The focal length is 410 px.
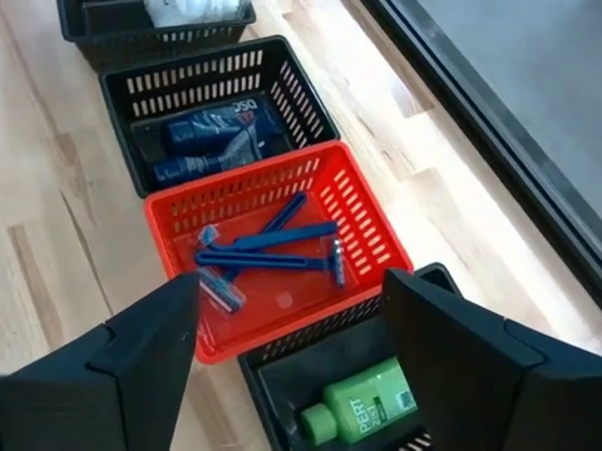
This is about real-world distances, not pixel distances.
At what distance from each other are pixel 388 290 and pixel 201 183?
0.623ft

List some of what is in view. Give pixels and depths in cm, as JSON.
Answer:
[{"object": "green bottle", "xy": [358, 407], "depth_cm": 26.6}, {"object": "red basket", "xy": [364, 218], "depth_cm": 30.5}, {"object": "black basket", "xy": [295, 93], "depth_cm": 34.1}]

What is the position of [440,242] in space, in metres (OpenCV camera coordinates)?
(0.118, 0.015, 0.362)

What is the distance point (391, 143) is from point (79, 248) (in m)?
0.284

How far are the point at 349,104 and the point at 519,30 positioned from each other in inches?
77.43

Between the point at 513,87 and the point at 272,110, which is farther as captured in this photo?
the point at 513,87

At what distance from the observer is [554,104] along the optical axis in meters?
1.803

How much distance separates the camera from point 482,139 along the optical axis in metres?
0.406

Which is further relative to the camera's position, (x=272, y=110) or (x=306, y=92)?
(x=272, y=110)

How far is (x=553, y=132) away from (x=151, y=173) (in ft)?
6.092

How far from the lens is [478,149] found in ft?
1.347

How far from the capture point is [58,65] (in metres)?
0.342

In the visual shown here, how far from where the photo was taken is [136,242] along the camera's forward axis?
300mm

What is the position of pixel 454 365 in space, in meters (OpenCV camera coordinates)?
(0.028, 0.026, 0.079)

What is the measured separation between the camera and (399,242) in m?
0.285

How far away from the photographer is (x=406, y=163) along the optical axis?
38.7cm

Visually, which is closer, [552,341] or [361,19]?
[552,341]

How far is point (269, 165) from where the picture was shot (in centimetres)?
28.6
